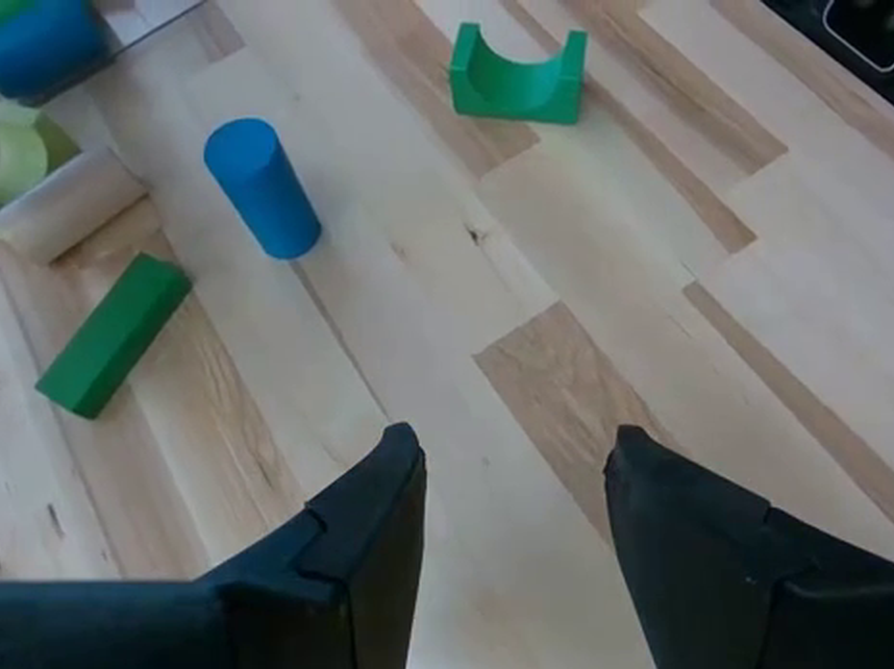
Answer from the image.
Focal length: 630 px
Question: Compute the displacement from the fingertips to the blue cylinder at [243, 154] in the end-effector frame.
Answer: Left by 0.092m, up by 0.045m and forward by 0.151m.

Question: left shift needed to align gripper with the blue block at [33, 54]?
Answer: Yes.

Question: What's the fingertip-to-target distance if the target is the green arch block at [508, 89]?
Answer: Approx. 0.240m.

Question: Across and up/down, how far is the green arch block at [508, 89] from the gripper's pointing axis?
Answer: Right by 0.014m and up by 0.072m.

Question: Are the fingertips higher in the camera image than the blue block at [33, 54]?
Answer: No.

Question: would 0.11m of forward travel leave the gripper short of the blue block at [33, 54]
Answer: Yes.

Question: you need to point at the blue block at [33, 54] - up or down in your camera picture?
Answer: Up.

